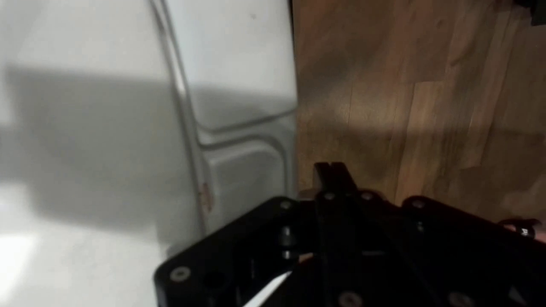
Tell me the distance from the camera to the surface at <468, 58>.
Approximately 90.1cm
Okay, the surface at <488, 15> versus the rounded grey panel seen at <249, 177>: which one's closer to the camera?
The rounded grey panel seen at <249, 177>
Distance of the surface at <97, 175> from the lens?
Approximately 9.1cm
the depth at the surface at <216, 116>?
Approximately 10.3cm
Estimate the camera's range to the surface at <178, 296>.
Approximately 7.9cm
